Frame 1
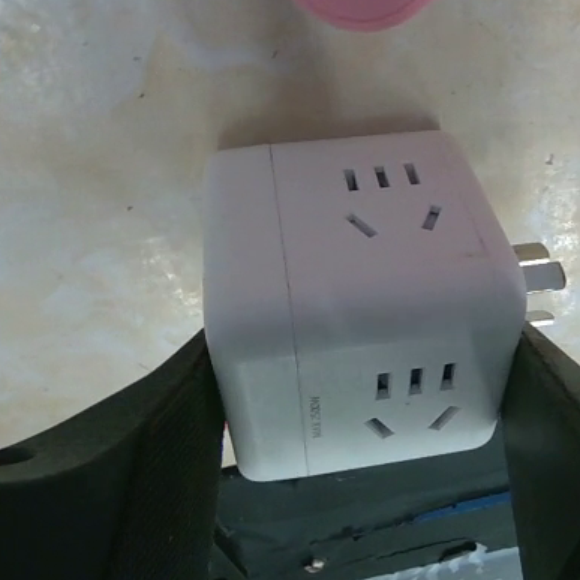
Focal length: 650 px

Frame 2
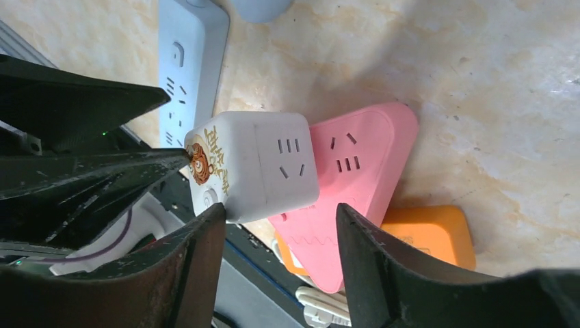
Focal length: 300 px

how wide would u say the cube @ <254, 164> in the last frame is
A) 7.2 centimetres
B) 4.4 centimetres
A) 7.2 centimetres
